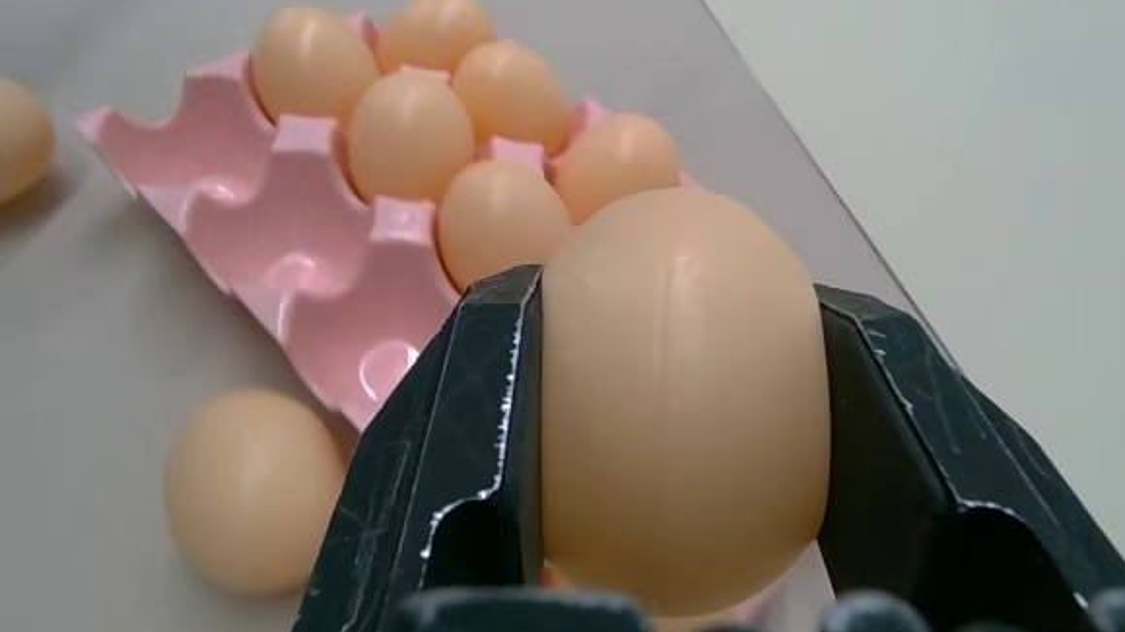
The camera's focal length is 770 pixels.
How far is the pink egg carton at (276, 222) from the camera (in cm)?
21.4
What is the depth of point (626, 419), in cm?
7.6
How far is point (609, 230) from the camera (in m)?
0.090
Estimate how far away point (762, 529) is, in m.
0.078
